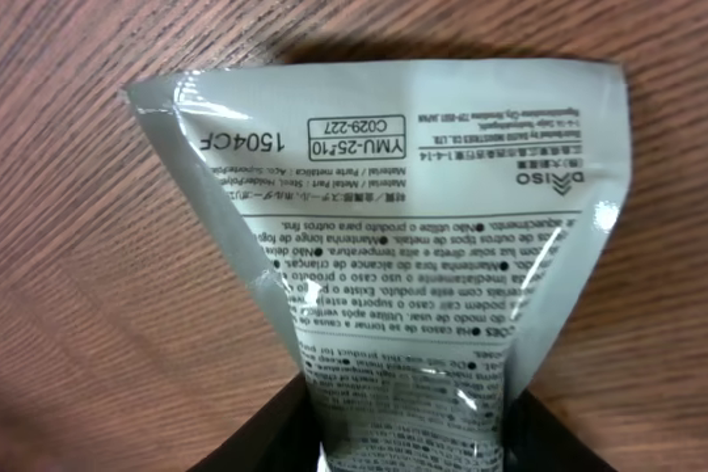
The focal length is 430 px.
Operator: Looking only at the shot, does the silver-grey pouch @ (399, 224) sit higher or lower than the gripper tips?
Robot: The silver-grey pouch @ (399, 224) is higher in the shot.
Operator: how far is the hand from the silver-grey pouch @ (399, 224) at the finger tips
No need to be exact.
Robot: The straight-line distance between the gripper tips and the silver-grey pouch @ (399, 224) is 5cm.
